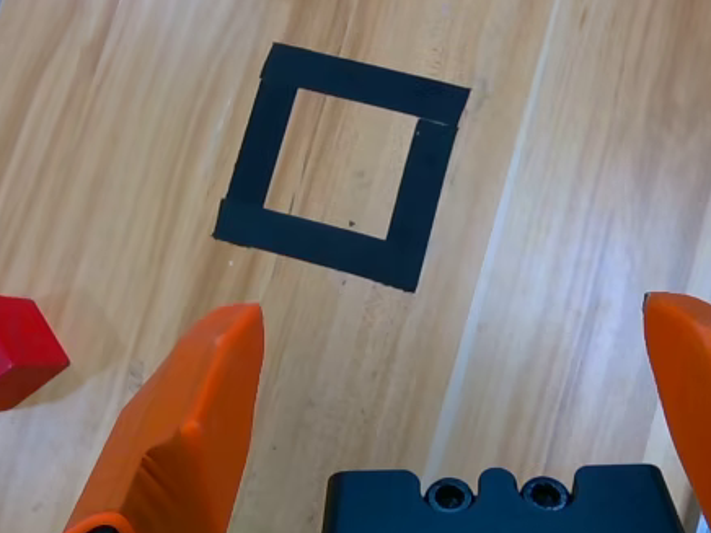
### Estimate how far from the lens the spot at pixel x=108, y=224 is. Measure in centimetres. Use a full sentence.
Seen from the camera, the spot at pixel x=108, y=224 lies at a depth of 33.4 centimetres.

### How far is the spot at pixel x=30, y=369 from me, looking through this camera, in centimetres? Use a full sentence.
Looking through the camera, the spot at pixel x=30, y=369 is about 30.2 centimetres away.

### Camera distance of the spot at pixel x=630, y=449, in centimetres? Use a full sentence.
The camera is separated from the spot at pixel x=630, y=449 by 27.1 centimetres.

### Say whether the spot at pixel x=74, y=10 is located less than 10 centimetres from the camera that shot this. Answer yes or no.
no

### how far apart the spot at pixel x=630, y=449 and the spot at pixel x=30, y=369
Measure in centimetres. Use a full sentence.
The direct distance between the spot at pixel x=630, y=449 and the spot at pixel x=30, y=369 works out to 27.2 centimetres.

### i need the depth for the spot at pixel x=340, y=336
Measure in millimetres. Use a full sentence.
The distance from the camera to the spot at pixel x=340, y=336 is 304 millimetres.

